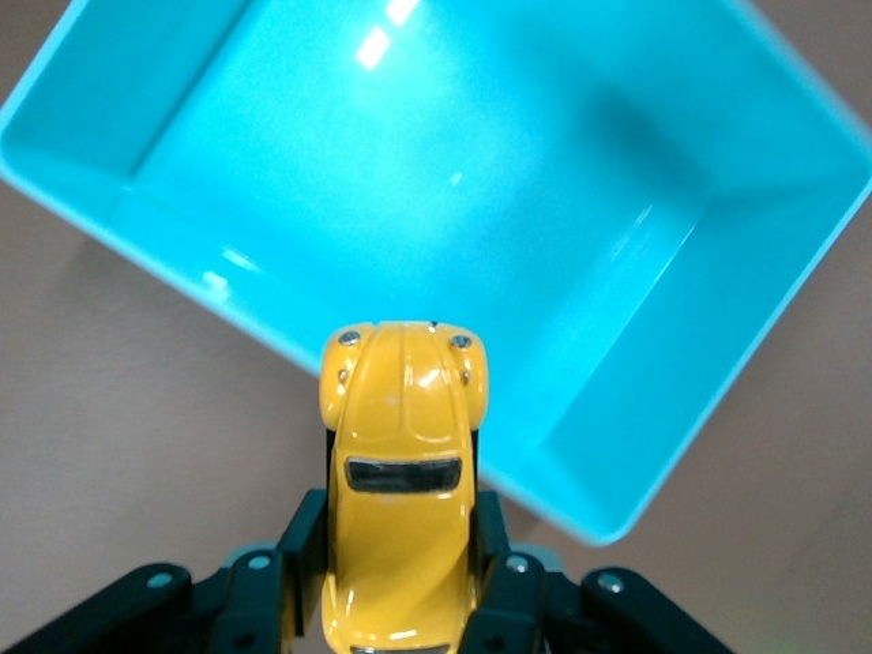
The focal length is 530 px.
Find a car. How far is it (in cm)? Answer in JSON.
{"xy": [403, 384], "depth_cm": 13.9}
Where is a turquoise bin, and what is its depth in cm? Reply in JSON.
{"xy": [606, 187], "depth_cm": 34.1}
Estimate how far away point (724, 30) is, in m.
0.243
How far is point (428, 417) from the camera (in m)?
0.138
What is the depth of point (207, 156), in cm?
29.1
